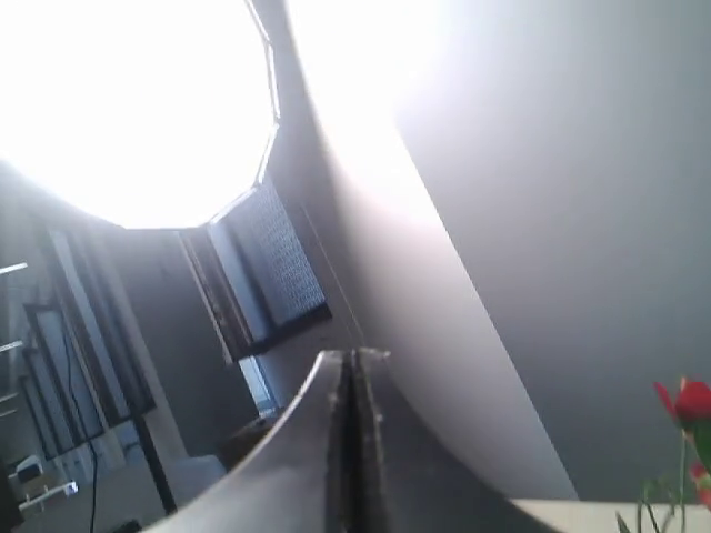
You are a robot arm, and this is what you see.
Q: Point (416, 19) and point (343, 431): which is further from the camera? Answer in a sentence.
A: Point (416, 19), it's more distant.
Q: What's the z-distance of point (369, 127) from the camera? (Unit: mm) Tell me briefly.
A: Close to 1198 mm.
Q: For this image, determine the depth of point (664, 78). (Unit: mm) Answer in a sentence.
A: Point (664, 78) sits about 811 mm away.
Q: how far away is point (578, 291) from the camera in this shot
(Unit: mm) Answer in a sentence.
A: The depth is 984 mm.
